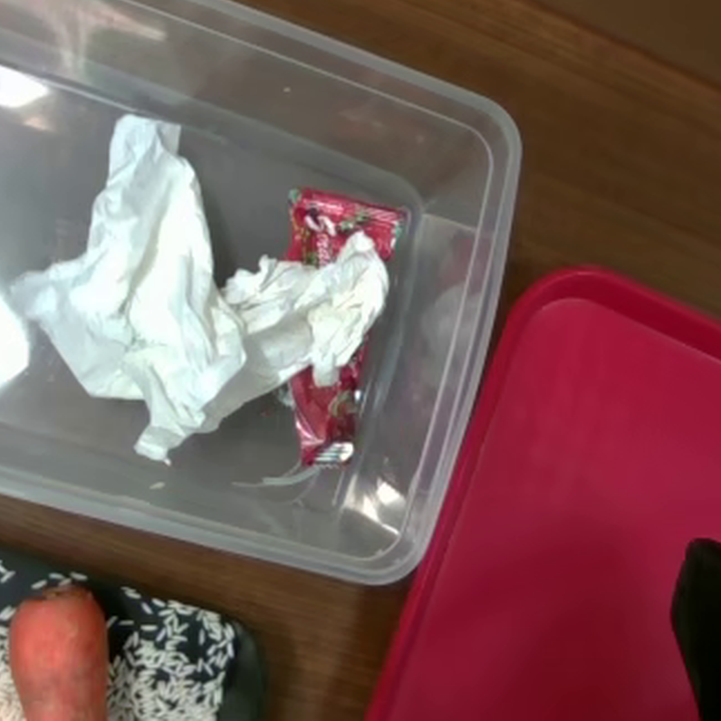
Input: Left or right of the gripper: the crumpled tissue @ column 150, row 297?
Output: left
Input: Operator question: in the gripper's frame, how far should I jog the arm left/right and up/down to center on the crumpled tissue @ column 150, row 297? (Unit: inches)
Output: 3.0 inches left / 2.2 inches down
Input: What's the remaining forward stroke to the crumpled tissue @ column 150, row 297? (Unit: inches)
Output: about 8.5 inches
